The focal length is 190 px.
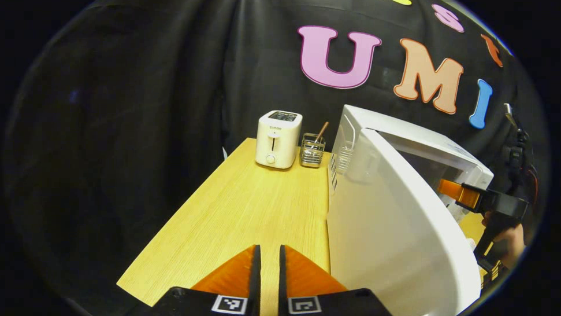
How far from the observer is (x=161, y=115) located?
1.421 feet

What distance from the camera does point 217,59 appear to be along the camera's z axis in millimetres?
609

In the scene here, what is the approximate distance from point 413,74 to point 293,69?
48.3 centimetres

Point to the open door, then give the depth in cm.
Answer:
(395, 232), 13.2 cm

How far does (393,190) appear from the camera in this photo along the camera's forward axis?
0.527ft

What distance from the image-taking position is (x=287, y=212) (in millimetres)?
406

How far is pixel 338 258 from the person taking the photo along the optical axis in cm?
24.7

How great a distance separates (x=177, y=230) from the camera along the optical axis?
0.293 m

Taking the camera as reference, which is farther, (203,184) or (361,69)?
(361,69)

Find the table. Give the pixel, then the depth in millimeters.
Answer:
(238, 204), 403 millimeters

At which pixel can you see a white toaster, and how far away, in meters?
(279, 138), 0.535 meters

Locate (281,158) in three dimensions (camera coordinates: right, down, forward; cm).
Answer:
(0.5, 0.3, 56.3)

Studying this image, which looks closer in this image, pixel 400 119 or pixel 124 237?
pixel 124 237

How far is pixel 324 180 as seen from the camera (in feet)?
1.859

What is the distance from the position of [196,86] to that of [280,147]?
1.277 ft

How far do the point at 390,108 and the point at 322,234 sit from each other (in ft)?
1.963

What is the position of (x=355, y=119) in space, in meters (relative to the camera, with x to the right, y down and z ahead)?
(0.155, -0.091, 0.352)

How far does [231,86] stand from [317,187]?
0.563 m

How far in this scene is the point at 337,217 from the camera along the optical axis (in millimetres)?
324

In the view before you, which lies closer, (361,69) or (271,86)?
(361,69)

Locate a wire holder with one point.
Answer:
(312, 149)
